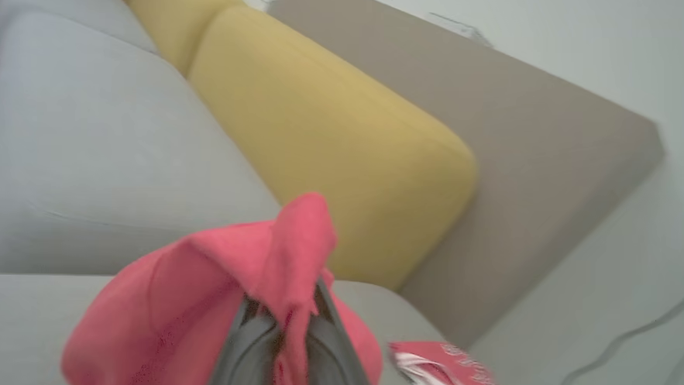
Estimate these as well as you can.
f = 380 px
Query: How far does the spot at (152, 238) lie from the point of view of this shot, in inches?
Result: I'd estimate 22.1 in.
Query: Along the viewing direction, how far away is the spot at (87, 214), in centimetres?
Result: The spot at (87, 214) sits about 50.4 cm away.
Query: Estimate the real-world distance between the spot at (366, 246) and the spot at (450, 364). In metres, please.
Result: Close to 0.309 m.
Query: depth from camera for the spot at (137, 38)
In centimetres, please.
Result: The depth is 150.0 cm.
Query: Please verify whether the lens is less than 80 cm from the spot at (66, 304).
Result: Yes
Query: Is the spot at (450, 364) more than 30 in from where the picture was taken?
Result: No
